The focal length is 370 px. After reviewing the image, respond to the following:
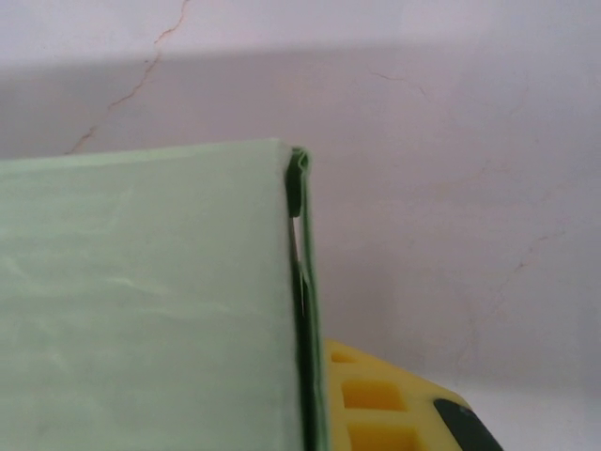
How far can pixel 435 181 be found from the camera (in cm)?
13.6

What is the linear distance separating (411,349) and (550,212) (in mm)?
68

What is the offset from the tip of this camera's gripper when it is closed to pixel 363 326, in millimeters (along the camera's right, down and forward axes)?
(22, 2, 37)

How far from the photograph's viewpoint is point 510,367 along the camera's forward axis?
12.2 cm

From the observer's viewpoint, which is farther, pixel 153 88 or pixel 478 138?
pixel 153 88

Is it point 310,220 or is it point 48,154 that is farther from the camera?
point 48,154

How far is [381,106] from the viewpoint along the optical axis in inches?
5.63

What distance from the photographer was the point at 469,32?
14.3cm

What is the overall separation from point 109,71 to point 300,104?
0.09m

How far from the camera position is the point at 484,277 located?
128 mm

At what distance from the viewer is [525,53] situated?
138 millimetres

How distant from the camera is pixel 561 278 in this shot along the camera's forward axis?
0.12 meters

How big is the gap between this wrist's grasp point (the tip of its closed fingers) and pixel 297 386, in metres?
0.03

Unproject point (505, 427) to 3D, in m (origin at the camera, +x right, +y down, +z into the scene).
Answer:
(0.068, 0.066, 0.120)

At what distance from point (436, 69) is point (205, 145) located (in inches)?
3.78

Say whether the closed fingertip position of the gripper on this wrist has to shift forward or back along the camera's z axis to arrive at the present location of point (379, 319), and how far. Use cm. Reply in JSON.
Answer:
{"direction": "forward", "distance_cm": 3.7}

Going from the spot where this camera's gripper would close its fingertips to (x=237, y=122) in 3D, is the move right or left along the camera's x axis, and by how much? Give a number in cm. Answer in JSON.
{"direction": "left", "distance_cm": 2.7}

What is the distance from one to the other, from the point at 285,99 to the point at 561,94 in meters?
0.10

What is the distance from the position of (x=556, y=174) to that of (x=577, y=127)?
0.02 metres

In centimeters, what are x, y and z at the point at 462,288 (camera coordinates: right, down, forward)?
(5.7, 2.2, 12.8)

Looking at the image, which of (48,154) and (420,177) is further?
(48,154)

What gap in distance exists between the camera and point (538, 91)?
13.5cm

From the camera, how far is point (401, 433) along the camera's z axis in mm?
58

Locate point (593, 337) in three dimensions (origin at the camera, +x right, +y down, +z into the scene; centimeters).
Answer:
(9.7, 3.7, 12.0)

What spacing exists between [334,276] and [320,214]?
2.4 centimetres
